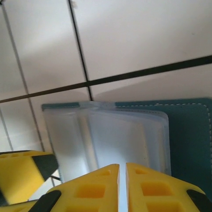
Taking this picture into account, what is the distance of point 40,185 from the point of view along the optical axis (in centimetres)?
17.7

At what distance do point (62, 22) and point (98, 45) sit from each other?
4.1 cm

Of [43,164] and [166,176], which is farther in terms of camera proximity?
[43,164]

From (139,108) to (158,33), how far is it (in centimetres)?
4.5

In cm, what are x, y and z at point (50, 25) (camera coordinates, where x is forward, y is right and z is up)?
(14.6, -4.5, 6.6)

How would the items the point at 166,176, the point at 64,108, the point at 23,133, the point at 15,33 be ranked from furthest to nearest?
the point at 23,133, the point at 15,33, the point at 64,108, the point at 166,176

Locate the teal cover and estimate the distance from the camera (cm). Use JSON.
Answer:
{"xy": [190, 132], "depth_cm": 9.1}

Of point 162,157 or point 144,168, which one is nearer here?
point 144,168

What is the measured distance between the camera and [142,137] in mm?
107

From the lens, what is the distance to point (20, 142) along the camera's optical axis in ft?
0.82

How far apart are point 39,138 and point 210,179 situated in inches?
7.17

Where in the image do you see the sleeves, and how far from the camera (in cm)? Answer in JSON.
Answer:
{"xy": [110, 137], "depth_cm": 12.8}

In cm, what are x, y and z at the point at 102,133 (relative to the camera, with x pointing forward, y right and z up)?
(13.4, -0.3, -2.1)

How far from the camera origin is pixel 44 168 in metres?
0.18

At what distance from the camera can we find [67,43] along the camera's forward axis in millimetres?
139

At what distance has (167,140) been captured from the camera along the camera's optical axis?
3.85 inches

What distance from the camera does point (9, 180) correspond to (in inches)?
6.70

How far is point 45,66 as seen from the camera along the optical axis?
16.6 cm
